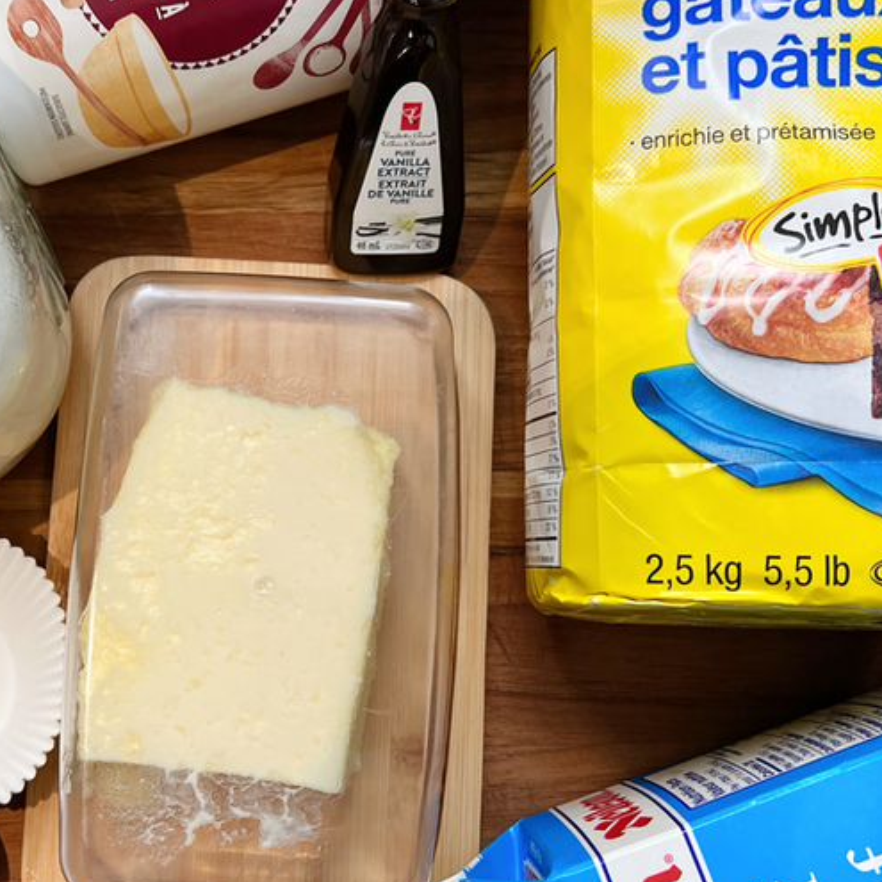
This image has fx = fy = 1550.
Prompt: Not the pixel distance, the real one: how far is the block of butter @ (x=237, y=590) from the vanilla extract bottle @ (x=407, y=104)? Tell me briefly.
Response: About 117 mm.

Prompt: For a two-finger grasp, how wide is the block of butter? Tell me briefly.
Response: I'd say 64 mm.

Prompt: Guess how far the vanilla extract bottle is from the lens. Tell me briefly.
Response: That's 350 mm.

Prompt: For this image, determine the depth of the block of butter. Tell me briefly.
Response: I'd say 354 mm.

